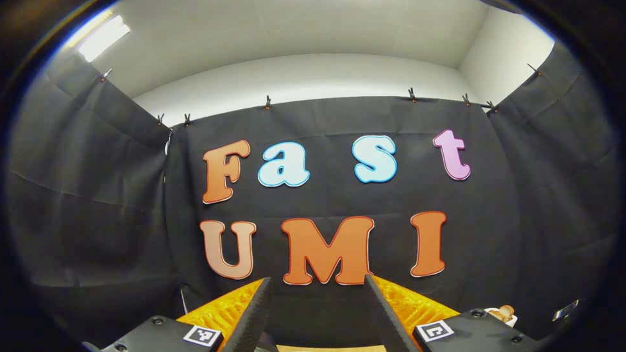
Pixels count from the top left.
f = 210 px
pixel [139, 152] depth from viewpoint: 79 cm
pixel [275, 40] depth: 162 cm
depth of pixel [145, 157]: 84 cm
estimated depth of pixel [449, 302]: 54 cm
